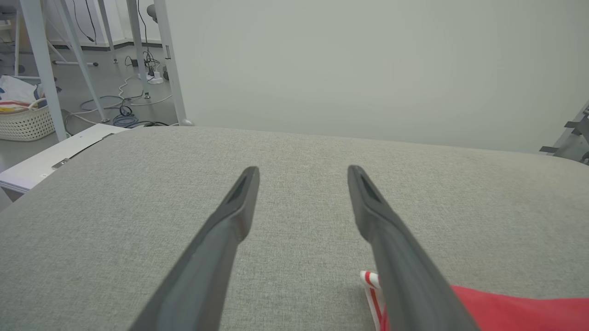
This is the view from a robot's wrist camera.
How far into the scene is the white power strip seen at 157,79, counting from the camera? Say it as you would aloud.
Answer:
One thousand six hundred ninety-one millimetres.
